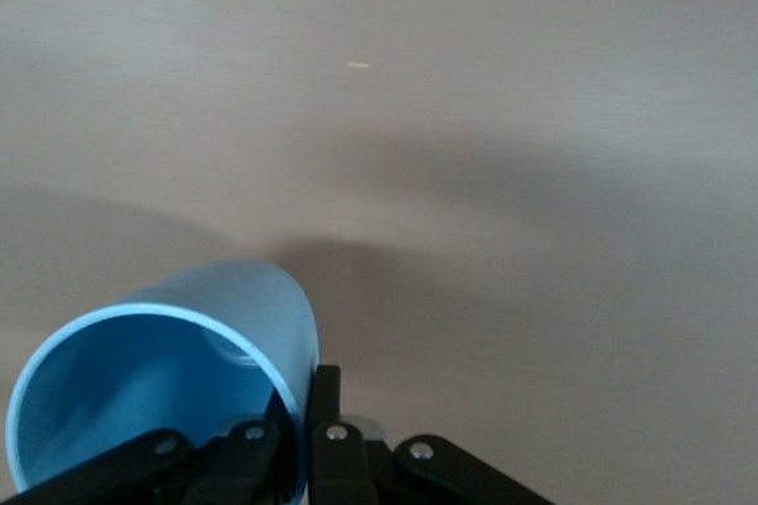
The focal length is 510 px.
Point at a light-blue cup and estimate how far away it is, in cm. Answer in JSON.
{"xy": [192, 354], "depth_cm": 20.6}
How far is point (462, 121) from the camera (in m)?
0.258
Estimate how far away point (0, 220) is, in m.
0.267
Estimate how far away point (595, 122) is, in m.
0.258
